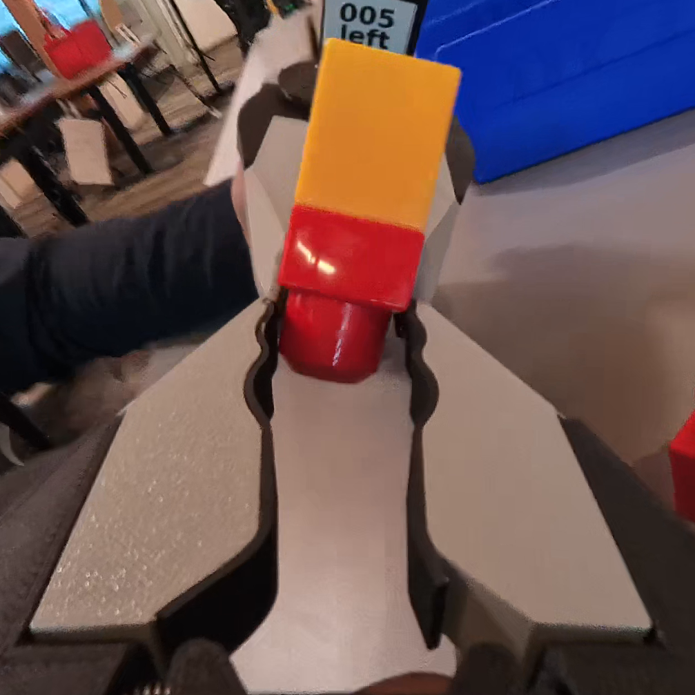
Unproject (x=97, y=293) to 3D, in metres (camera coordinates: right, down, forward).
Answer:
(-0.172, -0.037, 0.384)

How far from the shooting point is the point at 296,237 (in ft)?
0.413

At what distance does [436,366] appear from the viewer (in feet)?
0.351

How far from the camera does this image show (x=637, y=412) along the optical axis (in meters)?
0.223

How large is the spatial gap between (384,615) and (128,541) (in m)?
0.154

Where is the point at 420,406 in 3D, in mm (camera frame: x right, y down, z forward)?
(14, 12, 108)

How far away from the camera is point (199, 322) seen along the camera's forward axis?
40.4cm

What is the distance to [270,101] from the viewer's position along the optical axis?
0.774 ft

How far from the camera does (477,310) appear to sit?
12.20 inches

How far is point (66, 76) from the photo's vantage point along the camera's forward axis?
13.178ft

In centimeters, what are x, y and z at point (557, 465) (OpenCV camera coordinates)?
(3.2, 1.8, 8.4)

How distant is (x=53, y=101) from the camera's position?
264.0cm

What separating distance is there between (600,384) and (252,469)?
0.659 feet

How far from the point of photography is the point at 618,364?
0.245m
